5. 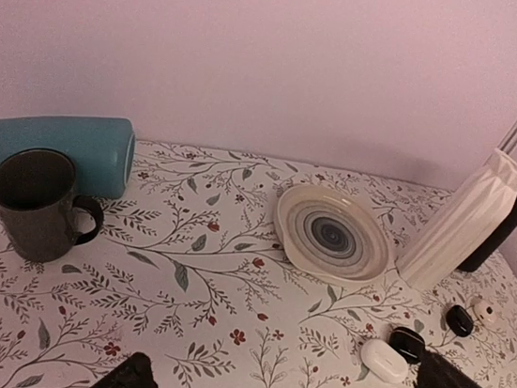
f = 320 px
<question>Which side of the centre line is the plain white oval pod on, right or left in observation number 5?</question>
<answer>right</answer>
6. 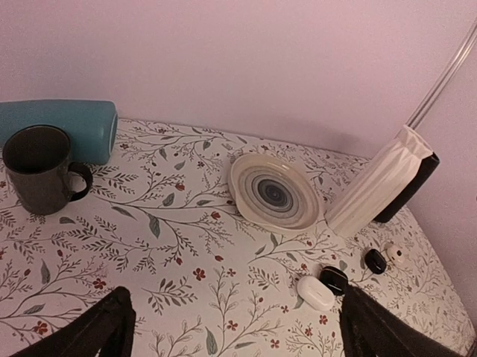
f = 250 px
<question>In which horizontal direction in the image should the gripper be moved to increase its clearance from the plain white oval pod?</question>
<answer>left</answer>
